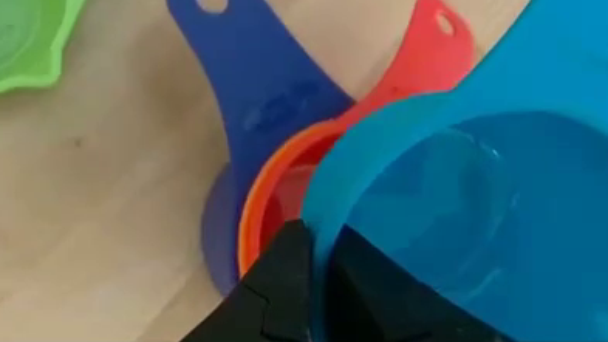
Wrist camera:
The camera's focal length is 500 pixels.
The surface at (x=563, y=30) appears at a camera distance of 8.9 centimeters.
The surface at (x=483, y=10) sits deeper in the scene than the surface at (x=28, y=160), by 10.0 centimeters.
Of the surface at (x=138, y=37) and the surface at (x=512, y=222), the camera is farther from the surface at (x=138, y=37).
The camera depth at the surface at (x=509, y=300) is 12.3 centimeters.
The range from the camera to the surface at (x=378, y=212) is 12.2 centimeters.
